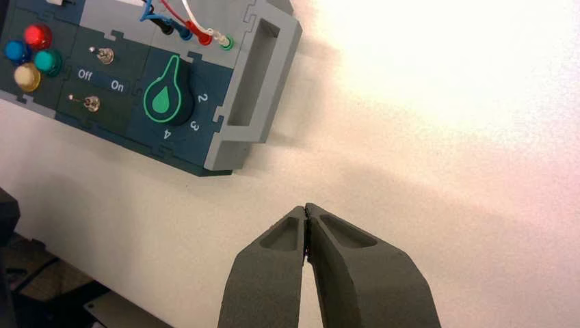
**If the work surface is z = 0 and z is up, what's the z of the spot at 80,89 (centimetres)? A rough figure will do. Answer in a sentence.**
Its height is 9 centimeters.

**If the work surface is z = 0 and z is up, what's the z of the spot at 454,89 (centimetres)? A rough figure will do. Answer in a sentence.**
Its height is 0 centimeters.

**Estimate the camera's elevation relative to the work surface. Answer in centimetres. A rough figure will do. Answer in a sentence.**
It's 34 centimeters up.

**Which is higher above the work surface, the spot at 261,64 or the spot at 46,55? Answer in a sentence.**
It's the spot at 46,55.

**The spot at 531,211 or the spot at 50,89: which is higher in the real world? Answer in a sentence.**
The spot at 50,89 is higher.

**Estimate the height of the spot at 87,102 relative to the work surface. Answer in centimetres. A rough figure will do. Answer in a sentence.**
Its height is 9 centimeters.

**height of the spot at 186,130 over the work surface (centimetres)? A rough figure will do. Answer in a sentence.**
Its height is 9 centimeters.

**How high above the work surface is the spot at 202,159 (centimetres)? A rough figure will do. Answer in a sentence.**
Its height is 9 centimeters.

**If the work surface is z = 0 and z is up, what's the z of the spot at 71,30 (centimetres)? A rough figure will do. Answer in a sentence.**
It's 9 centimeters up.

